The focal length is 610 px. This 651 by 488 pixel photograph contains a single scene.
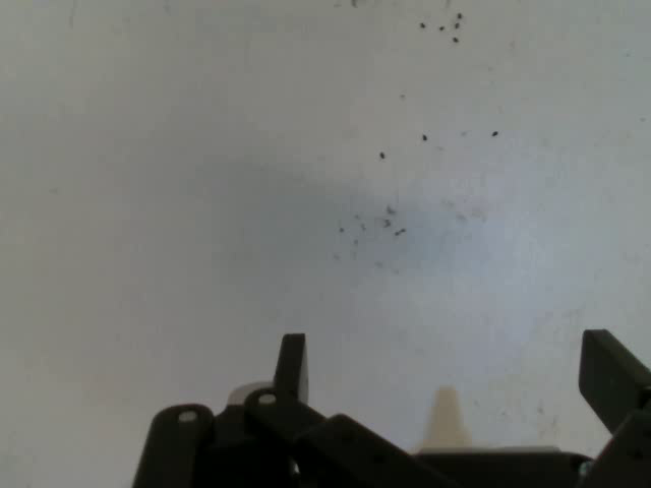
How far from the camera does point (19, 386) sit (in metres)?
0.301

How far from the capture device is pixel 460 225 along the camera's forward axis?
0.303 m

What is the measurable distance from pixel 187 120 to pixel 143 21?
0.058 metres

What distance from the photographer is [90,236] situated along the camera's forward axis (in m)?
0.310

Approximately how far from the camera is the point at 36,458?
296mm

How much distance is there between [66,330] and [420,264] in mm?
176

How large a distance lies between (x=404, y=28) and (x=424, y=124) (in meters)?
0.052

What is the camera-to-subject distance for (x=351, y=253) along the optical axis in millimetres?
303

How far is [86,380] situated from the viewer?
0.300 meters

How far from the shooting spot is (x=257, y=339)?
0.299 meters

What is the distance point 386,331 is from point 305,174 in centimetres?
8.8

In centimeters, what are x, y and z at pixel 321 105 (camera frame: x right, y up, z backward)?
(-0.2, 7.1, -31.5)

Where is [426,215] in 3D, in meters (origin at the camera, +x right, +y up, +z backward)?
(0.050, 0.015, -0.305)

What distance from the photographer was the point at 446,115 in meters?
0.311

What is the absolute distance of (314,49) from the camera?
12.55 inches

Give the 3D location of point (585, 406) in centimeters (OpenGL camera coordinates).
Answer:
(12.1, -7.5, -28.8)

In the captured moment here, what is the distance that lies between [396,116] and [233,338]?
5.42 inches

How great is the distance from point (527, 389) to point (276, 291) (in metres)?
0.128
